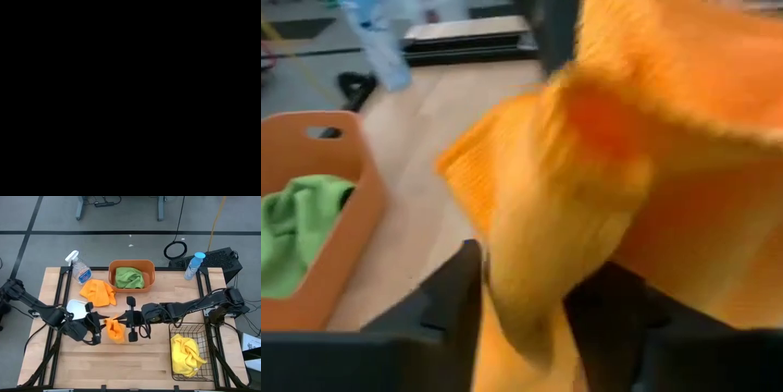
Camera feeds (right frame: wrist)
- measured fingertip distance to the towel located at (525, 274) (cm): 3.3
